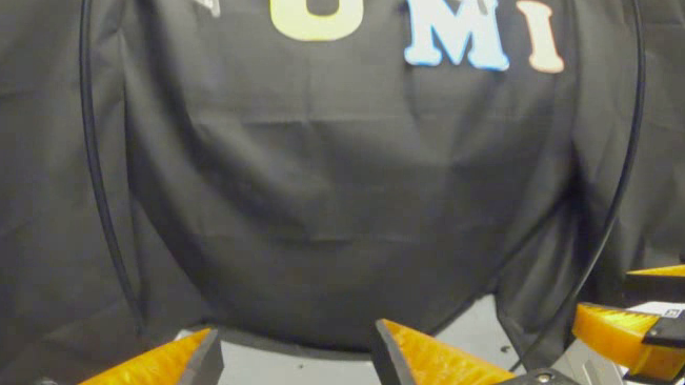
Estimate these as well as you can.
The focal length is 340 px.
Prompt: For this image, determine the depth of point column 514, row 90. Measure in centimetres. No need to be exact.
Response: Approx. 94 centimetres.

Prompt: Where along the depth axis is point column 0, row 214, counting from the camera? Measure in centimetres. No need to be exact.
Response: Approx. 49 centimetres.

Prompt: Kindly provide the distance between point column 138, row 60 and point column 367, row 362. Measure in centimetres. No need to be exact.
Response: Approx. 140 centimetres.

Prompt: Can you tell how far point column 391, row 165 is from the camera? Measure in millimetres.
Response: Approx. 934 millimetres.

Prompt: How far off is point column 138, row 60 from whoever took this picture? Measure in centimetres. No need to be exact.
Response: Approx. 84 centimetres.

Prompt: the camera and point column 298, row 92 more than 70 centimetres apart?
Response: Yes.

